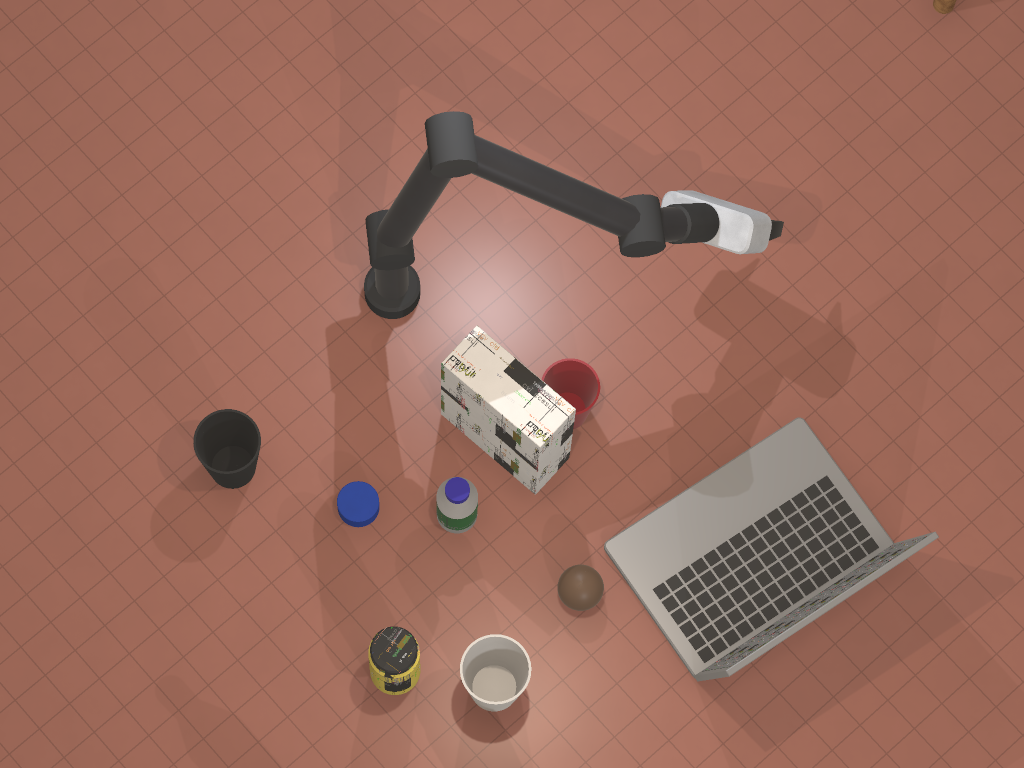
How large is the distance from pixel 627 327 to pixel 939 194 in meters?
0.44

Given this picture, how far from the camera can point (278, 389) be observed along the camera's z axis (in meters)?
3.94

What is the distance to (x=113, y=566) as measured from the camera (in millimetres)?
3870

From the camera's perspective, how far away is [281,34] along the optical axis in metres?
4.09

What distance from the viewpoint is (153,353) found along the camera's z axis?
395.5 centimetres

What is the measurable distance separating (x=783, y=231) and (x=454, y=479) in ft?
1.85

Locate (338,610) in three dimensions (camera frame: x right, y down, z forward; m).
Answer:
(-0.212, 0.277, 3.859)

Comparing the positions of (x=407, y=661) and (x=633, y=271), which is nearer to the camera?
(x=407, y=661)

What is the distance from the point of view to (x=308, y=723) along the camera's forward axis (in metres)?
3.82

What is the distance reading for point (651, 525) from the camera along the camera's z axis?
3.89 m

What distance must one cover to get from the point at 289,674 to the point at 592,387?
0.51m

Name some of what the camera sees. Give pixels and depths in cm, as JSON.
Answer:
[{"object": "bottle", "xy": [457, 505], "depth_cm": 380.5}, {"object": "box", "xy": [506, 409], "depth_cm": 372.7}]

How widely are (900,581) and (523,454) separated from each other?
49.9cm

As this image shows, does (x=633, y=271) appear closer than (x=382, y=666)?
No

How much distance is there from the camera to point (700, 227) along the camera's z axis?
147.65 inches

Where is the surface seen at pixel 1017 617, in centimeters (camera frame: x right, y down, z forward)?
(62.1, 28.7, 387.5)

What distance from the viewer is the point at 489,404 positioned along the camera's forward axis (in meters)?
3.73
